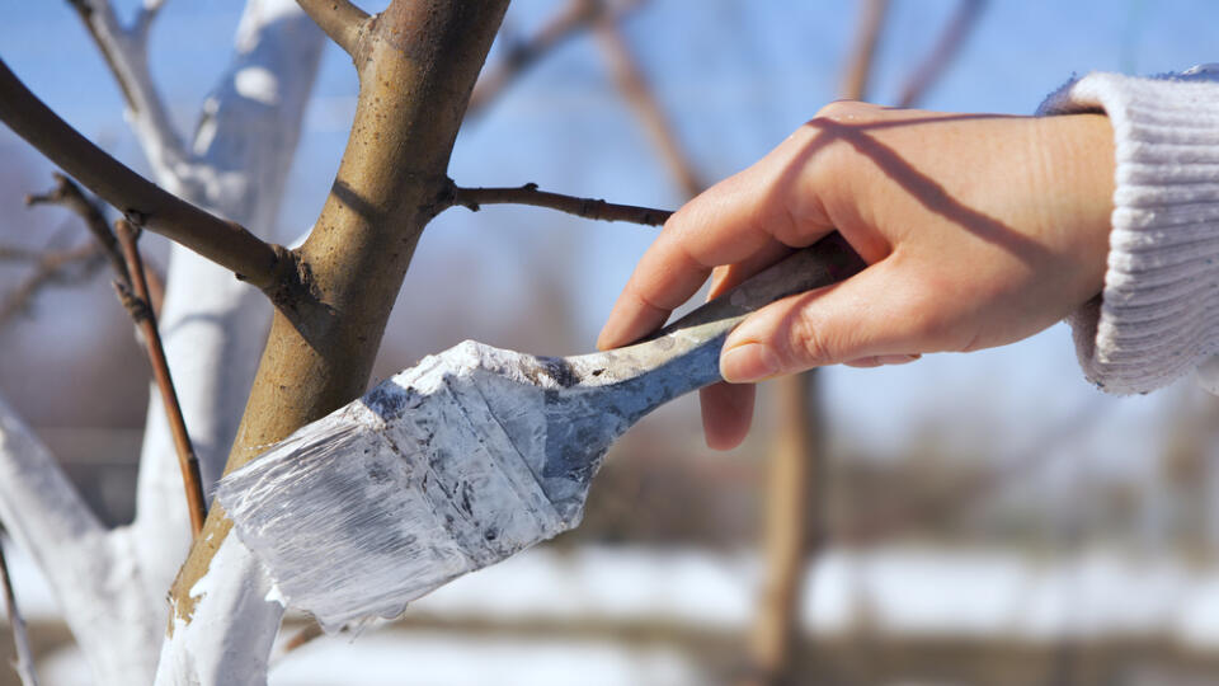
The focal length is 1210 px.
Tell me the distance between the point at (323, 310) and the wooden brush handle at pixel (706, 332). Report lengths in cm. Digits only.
10.0
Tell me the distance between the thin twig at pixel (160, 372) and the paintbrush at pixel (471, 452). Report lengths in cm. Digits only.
12.0
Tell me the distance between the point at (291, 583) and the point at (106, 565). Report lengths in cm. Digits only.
19.4
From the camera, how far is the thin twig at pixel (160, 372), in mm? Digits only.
363
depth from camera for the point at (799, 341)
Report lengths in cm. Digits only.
32.0
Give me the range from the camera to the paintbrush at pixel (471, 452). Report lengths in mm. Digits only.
299
